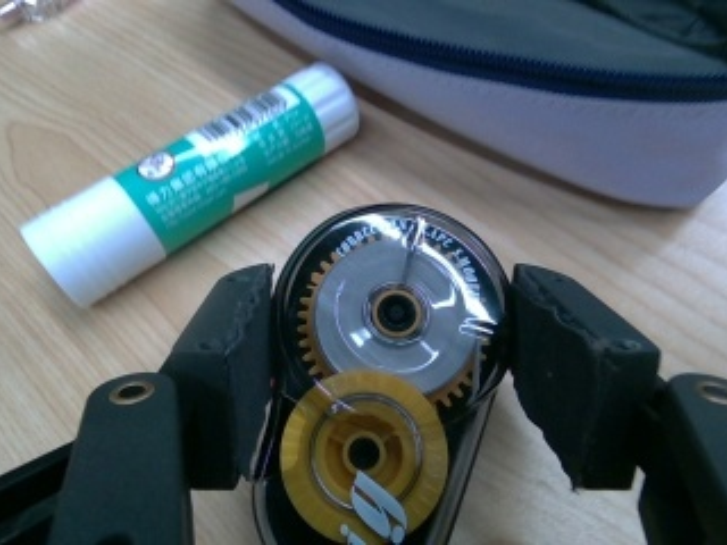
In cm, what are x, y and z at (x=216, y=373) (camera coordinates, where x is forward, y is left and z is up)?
(6.6, 2.0, -1.4)

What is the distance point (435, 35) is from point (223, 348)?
156 mm

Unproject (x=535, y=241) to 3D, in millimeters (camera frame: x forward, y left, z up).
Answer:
(142, -49, 9)

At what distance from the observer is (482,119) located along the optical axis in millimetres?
135

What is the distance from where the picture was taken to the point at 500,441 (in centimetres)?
11.2

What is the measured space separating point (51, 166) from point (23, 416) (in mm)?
89

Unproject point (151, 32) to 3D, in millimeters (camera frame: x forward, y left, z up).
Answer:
(207, 91, 103)

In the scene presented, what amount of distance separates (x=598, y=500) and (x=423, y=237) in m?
0.07

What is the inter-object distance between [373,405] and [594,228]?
0.10 m

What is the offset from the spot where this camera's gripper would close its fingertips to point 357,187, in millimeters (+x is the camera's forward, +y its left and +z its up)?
(42, 8, 33)

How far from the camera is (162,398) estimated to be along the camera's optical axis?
61mm

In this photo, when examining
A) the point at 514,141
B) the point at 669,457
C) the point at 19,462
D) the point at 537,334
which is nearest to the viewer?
the point at 669,457

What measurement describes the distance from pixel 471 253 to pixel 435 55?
6.7 centimetres

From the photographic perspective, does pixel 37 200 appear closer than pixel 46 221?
No

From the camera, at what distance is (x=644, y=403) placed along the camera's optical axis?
68 mm

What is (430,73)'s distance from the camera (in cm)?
13.2

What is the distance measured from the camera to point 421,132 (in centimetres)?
16.7

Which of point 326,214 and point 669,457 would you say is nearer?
point 669,457

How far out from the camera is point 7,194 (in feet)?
0.52

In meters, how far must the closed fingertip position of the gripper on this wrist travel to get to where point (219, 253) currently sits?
0.06

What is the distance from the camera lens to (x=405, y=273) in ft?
0.28

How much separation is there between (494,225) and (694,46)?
0.11 m

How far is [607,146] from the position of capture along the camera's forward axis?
4.93 inches

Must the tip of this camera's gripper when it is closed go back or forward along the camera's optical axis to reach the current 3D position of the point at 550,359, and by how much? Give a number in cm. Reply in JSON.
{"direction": "back", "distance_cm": 3.3}

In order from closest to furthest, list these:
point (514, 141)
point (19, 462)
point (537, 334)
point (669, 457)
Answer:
point (669, 457) → point (537, 334) → point (19, 462) → point (514, 141)

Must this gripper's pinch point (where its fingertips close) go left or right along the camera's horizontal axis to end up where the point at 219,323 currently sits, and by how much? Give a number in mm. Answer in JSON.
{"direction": "left", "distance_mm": 28}

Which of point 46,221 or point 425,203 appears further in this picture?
point 425,203
